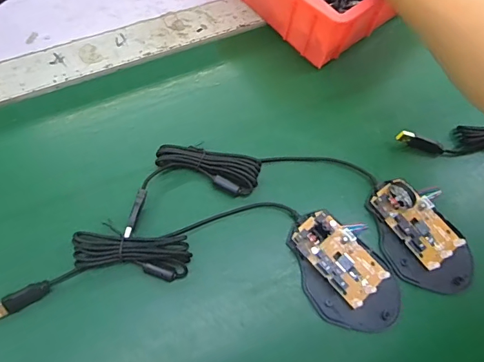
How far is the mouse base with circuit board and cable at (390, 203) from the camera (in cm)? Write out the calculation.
Opposite edges: (137, 192), (472, 254)
Physical size: about 31.1 cm
Apparent size = sqrt((472 - 137)^2 + (254 - 192)^2) = 341 px
Focal length: about 400 px
Depth = focal length * physical size / apparent size = 400 * 31.1 / 341 = 36.5 cm
